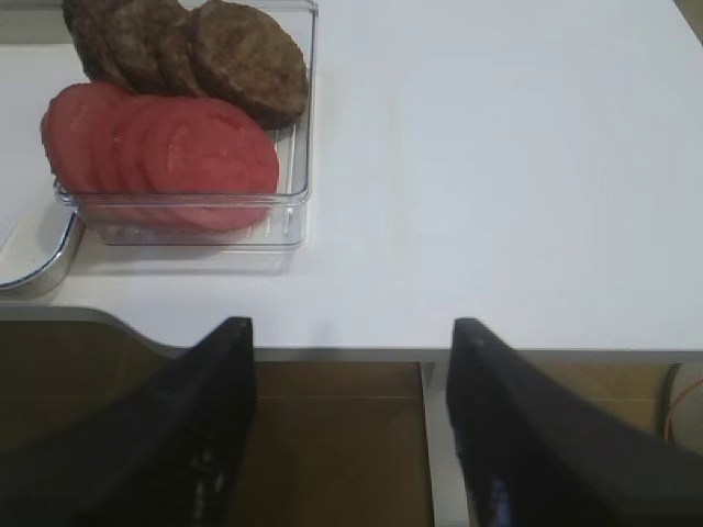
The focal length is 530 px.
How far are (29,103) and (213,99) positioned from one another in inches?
6.04

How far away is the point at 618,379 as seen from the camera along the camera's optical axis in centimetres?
108.9

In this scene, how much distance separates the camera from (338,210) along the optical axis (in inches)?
13.07

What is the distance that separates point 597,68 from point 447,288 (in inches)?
9.64

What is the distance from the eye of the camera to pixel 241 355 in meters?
0.107

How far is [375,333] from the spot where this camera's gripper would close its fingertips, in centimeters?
16.5

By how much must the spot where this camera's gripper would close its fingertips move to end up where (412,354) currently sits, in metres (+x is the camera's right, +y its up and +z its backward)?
(0.031, -0.032, -0.163)

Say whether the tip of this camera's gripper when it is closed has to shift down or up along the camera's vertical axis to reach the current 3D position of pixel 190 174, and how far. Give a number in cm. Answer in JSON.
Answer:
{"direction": "up", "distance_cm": 6.4}

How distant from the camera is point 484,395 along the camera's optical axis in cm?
9.6

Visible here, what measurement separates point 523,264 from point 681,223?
0.110 m

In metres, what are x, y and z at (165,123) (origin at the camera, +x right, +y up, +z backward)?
(-0.103, 0.067, -0.292)

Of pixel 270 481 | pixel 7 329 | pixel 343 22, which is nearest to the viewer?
pixel 343 22

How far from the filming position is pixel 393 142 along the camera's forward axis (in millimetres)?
369

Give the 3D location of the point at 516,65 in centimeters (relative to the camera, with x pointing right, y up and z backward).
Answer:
(12.8, 14.3, -42.4)

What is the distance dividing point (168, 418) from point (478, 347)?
0.057 metres

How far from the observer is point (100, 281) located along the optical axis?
0.297m

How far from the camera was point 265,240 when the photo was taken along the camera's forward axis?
0.315 metres

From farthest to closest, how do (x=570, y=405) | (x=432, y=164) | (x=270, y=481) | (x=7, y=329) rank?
1. (x=7, y=329)
2. (x=270, y=481)
3. (x=432, y=164)
4. (x=570, y=405)

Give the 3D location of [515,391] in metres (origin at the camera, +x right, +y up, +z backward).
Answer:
(0.025, -0.023, -0.085)

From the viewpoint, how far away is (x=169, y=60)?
0.326 metres

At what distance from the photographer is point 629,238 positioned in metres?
0.328

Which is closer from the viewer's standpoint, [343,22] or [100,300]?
[100,300]

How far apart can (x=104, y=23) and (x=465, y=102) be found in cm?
24.4

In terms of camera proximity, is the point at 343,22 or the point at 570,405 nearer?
the point at 570,405

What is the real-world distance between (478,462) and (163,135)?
248mm

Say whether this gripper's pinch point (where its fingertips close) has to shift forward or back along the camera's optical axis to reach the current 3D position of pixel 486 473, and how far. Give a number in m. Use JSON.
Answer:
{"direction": "back", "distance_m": 0.027}

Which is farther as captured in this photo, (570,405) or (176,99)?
(176,99)
